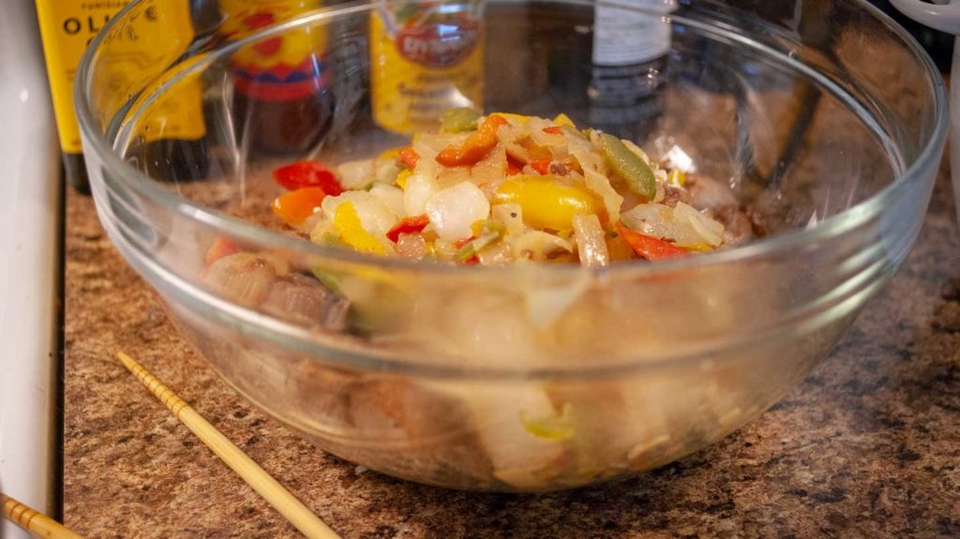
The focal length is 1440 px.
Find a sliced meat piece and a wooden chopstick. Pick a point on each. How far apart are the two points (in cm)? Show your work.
Sliced meat piece: at (277, 291), depth: about 36.6 cm
Wooden chopstick: at (232, 456), depth: about 43.1 cm
Gap in the image plane: about 5.5 cm
Depth gap = 43.1 - 36.6 = 6.5 cm
Total distance = sqrt(gap in the image plane^2 + depth gap^2) = sqrt(5.5^2 + 6.5^2) = 8.5 cm
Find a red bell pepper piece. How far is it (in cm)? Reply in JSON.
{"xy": [650, 245], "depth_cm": 43.0}
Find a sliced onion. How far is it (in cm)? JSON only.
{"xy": [674, 224], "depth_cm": 44.7}
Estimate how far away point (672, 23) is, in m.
0.549
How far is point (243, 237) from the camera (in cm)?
35.5
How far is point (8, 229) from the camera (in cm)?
53.6
